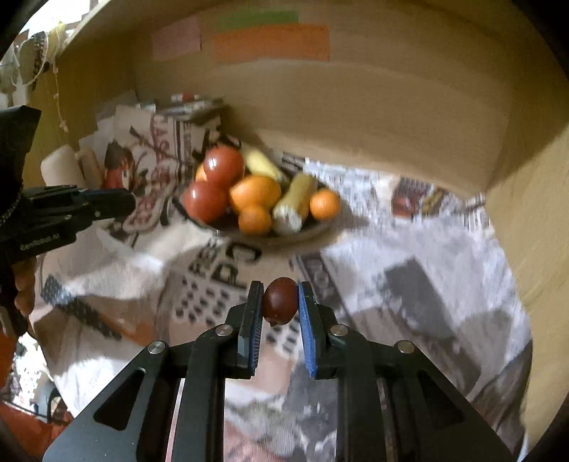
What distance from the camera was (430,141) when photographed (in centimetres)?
26.1

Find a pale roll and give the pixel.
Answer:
(61, 167)

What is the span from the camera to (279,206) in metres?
0.236

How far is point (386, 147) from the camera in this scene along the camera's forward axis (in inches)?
11.98

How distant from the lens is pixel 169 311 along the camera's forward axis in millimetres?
183

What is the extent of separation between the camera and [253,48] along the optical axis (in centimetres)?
26.3

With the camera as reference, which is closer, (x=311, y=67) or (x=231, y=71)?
(x=311, y=67)

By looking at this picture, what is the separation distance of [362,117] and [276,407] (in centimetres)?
37.4

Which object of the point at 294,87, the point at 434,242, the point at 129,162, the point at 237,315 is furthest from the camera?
the point at 129,162

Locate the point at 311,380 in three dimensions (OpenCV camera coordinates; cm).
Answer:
(2.5, 11.0, 13.9)

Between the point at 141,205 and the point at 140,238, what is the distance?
0.078 m

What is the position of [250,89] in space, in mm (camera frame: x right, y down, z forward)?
(-49, -255, 321)

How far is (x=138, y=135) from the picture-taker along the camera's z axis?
0.296m

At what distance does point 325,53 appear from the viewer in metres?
0.238

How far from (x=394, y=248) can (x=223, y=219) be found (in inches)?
8.15

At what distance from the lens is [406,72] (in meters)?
0.210

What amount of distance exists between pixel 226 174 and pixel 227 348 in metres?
0.187

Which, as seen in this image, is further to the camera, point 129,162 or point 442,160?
point 129,162
